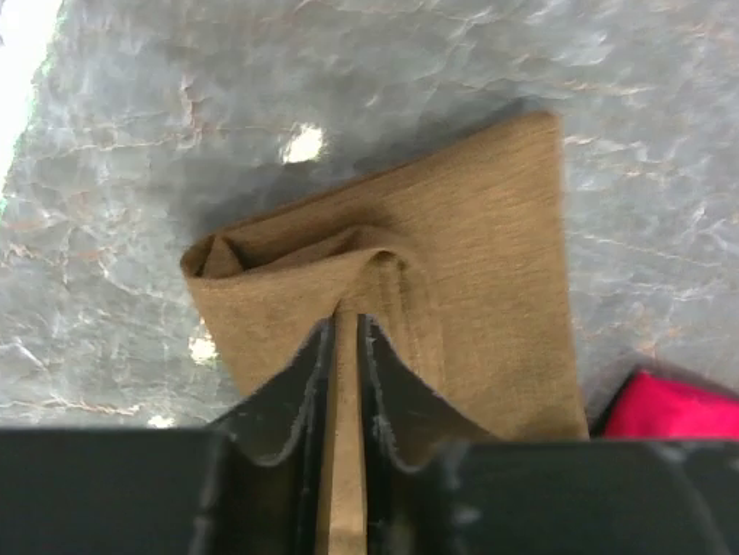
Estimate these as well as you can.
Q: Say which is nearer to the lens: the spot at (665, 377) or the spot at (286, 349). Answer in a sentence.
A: The spot at (665, 377) and the spot at (286, 349) differ in depth, and the closer of them is the spot at (286, 349).
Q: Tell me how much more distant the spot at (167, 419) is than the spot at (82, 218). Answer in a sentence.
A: The additional distance from the camera to the spot at (167, 419), beyond the spot at (82, 218), is 2.1 inches.
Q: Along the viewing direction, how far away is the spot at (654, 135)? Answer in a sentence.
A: The distance between the lens and the spot at (654, 135) is 9.9 inches.
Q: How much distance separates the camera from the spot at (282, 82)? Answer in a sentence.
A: As far as I can tell, the spot at (282, 82) is 7.3 inches from the camera.
